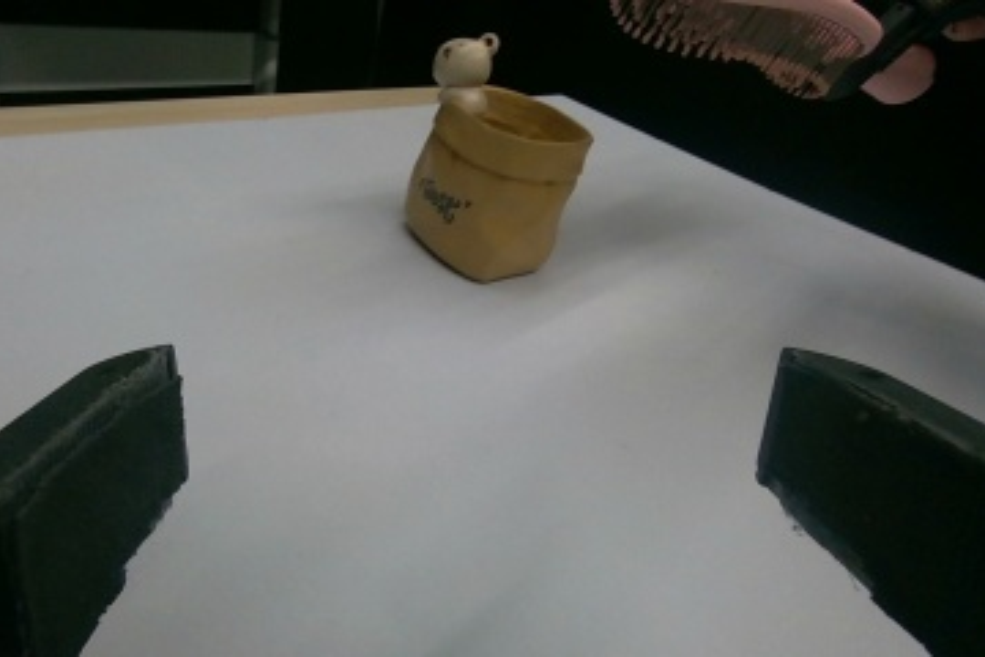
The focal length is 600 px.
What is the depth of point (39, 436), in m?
0.061
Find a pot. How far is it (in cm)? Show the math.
Position in the image: (493, 187)
Endpoints: (424, 145), (577, 176)
Size in the image = √((577 − 424)² + (176 − 145)²) = 156 px
Physical size ≈ 7.7 cm
Depth = focal length × physical size / size in the image = 600 × 7.7 / 156 = 29.6 cm
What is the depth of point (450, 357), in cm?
25.4
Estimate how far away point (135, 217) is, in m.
0.284
